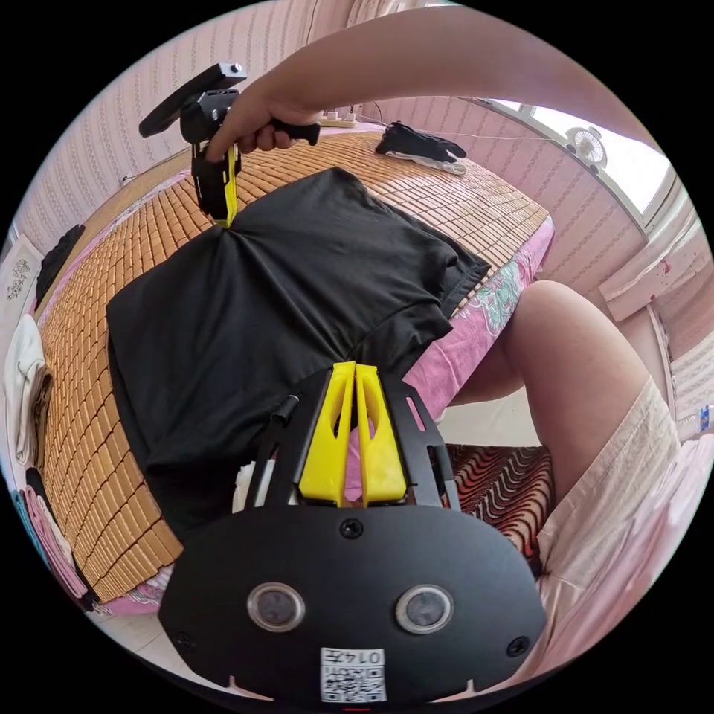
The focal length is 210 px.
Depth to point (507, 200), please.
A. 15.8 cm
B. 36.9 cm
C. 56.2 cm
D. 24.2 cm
C. 56.2 cm
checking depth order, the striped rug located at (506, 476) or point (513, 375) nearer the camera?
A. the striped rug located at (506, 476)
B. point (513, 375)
A. the striped rug located at (506, 476)
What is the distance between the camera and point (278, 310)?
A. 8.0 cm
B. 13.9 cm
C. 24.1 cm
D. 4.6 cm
C. 24.1 cm
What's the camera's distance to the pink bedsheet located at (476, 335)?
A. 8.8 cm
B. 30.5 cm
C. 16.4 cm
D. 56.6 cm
B. 30.5 cm
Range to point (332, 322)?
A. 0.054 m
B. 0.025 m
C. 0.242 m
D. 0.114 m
C. 0.242 m
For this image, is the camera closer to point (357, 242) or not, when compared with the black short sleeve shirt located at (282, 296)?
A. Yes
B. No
B. No
